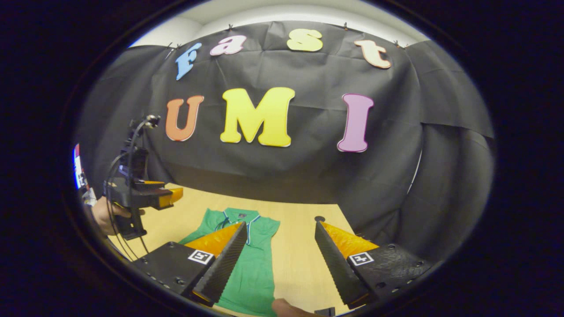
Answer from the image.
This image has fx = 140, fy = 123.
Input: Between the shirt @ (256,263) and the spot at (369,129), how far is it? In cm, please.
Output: Estimated: 79.0 cm.
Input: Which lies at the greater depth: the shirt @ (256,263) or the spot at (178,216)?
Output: The spot at (178,216), by depth.
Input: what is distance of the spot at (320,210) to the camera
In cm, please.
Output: Roughly 71.0 cm.
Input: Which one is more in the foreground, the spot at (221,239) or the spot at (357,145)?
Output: Going with the spot at (221,239).
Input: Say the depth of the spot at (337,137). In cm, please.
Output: About 61.4 cm.
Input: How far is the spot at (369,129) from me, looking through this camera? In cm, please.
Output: About 58.1 cm.
